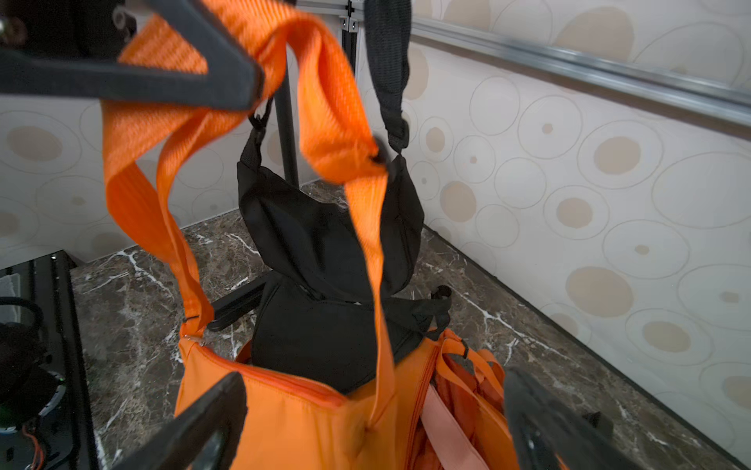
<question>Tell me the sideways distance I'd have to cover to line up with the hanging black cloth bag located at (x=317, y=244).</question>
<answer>About 3.1 inches left, I think.</answer>
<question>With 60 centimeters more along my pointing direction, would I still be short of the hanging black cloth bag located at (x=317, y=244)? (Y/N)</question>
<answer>N</answer>
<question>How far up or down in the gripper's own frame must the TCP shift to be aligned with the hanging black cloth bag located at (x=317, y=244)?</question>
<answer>It's 3.1 inches down in the gripper's frame.</answer>
